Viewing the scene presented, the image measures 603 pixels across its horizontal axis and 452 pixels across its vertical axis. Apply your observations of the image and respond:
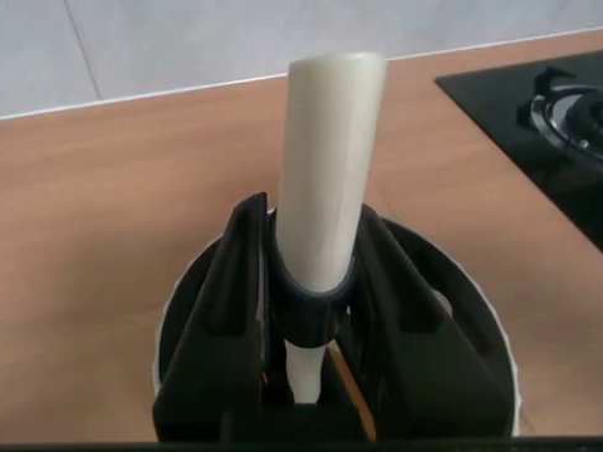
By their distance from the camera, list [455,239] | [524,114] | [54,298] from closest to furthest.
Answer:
[54,298]
[455,239]
[524,114]

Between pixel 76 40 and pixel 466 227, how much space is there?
20.61 inches

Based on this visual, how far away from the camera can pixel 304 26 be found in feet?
1.935

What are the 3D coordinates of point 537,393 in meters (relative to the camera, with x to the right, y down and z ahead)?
(0.203, 0.146, 0.362)

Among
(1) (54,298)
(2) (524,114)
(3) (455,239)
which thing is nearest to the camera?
(1) (54,298)

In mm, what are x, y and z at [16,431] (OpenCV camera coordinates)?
(-216, 156, 288)

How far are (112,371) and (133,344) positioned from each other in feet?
0.088

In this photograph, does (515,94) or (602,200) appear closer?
(602,200)

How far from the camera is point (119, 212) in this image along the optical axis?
0.429 m

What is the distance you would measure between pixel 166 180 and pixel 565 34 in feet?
2.655

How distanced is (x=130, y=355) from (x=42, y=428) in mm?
80

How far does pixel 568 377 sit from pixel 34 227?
535mm

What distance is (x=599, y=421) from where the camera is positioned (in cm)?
35.4

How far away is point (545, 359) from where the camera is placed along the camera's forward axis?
383 mm

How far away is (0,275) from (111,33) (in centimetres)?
32.3

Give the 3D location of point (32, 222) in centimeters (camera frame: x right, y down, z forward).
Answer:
(-28.5, -0.3, 40.7)

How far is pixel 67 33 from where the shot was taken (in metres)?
0.478

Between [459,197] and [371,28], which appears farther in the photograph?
[371,28]

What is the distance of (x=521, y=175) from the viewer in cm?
54.5

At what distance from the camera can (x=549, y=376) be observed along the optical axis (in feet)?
1.224

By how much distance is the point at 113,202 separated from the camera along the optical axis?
0.437m

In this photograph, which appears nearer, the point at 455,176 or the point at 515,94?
the point at 455,176

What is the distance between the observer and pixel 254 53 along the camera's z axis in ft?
1.943
